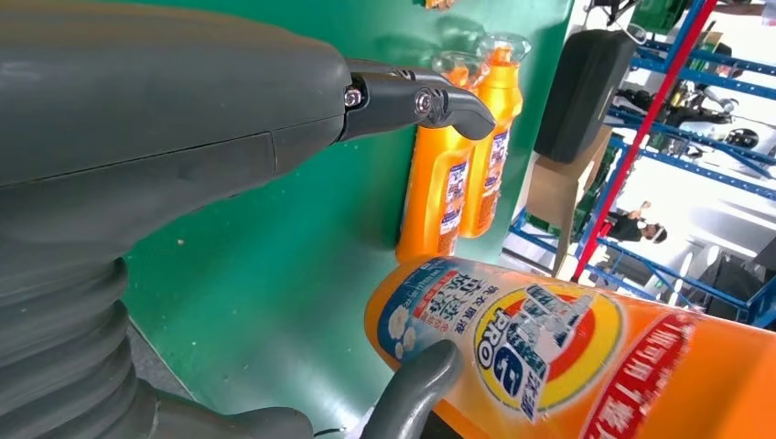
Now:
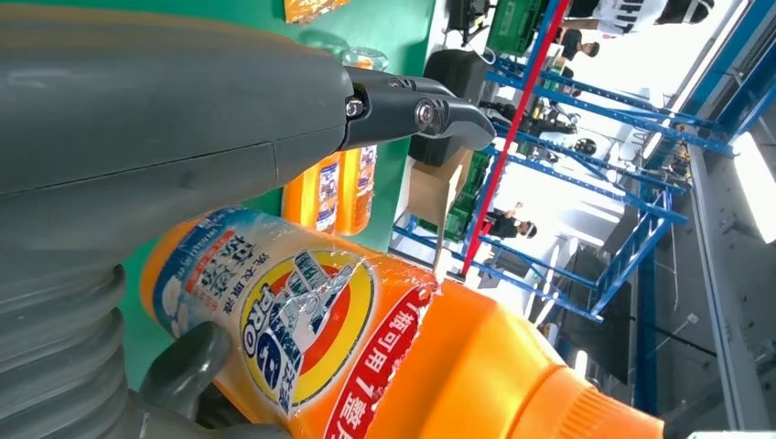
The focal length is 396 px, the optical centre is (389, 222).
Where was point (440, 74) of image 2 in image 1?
[580, 58]
